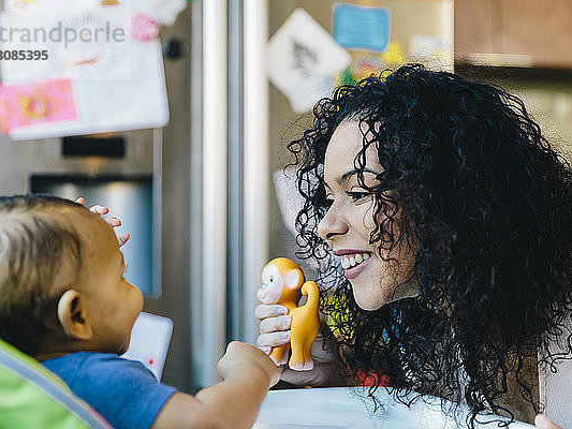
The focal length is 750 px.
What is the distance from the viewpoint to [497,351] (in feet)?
3.22

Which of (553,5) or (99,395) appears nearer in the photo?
(99,395)

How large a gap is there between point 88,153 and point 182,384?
0.55m

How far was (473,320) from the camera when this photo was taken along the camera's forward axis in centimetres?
95

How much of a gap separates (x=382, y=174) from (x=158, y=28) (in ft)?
3.03

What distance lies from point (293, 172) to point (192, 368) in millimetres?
501

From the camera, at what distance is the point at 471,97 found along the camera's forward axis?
3.16 feet

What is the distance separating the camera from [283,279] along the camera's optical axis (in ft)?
3.93

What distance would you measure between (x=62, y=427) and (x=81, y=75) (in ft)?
3.99

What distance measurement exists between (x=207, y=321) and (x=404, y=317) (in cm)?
64

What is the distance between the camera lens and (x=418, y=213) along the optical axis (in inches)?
35.8

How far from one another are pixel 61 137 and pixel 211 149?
33 centimetres

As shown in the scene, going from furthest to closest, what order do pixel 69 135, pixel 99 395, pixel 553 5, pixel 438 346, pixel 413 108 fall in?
1. pixel 553 5
2. pixel 69 135
3. pixel 438 346
4. pixel 413 108
5. pixel 99 395

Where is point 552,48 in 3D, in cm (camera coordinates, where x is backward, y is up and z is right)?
(-218, 49, 78)

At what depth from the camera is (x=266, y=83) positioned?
66.6 inches

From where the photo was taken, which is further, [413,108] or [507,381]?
[507,381]

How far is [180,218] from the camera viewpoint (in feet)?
5.50

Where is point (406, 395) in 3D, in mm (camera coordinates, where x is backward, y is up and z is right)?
(-1049, -254, 169)

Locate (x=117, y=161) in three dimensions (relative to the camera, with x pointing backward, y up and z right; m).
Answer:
(-1.65, 0.12, -0.37)

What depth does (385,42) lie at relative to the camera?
5.94 ft

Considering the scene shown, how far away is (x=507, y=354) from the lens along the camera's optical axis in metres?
1.01

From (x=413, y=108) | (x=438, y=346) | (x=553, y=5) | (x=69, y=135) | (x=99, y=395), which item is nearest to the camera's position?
(x=99, y=395)

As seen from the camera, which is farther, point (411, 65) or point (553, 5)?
point (553, 5)
